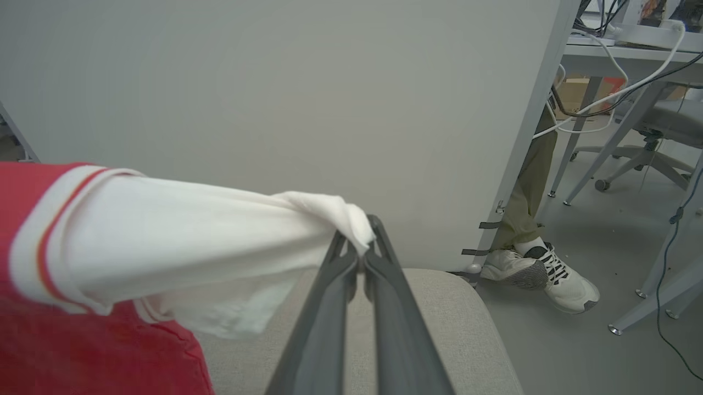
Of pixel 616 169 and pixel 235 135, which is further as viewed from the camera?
pixel 616 169

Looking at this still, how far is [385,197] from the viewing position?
2.022ft

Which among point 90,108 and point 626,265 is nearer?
point 90,108

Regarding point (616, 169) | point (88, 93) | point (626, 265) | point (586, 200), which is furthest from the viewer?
point (616, 169)

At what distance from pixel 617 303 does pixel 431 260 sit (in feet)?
2.601

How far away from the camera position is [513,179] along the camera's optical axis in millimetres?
558

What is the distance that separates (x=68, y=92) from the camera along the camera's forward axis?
0.557 metres

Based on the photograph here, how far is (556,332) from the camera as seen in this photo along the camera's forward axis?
0.848 metres

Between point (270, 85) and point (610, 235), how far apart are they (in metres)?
1.595

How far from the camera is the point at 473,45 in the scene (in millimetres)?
429

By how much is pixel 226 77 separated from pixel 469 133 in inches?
18.68

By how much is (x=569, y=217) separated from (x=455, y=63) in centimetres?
133.1

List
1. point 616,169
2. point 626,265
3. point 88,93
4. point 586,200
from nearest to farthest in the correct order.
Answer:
1. point 88,93
2. point 626,265
3. point 586,200
4. point 616,169

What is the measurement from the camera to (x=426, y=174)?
57.2cm

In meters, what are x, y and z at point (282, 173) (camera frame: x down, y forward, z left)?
(-0.053, 0.609, 0.155)

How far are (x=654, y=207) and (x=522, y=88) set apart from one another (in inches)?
65.16

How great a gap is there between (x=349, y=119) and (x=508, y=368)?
49.4 cm

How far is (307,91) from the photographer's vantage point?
50.2cm

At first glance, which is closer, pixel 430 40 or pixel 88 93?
pixel 430 40

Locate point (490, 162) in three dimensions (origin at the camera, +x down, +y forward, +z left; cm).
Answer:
(-6.9, 54.1, -28.0)

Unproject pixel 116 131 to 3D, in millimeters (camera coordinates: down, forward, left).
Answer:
(-150, 599, 540)

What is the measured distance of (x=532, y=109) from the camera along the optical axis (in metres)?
0.474

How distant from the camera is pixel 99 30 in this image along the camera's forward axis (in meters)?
0.476
